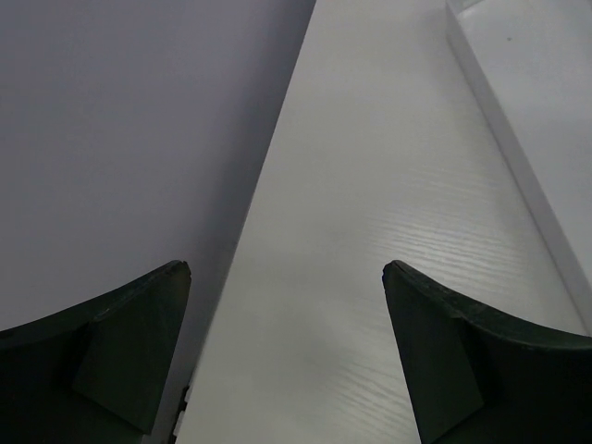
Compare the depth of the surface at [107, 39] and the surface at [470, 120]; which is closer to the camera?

the surface at [107, 39]

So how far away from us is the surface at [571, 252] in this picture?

approximately 19.8 centimeters

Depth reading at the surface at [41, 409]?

approximately 6.7 centimeters

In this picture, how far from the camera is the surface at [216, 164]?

approximately 29.6 centimeters

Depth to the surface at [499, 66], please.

approximately 23.1 centimeters

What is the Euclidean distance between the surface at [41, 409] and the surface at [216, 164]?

approximately 24.5 centimeters

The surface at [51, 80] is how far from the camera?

approximately 17.9 centimeters

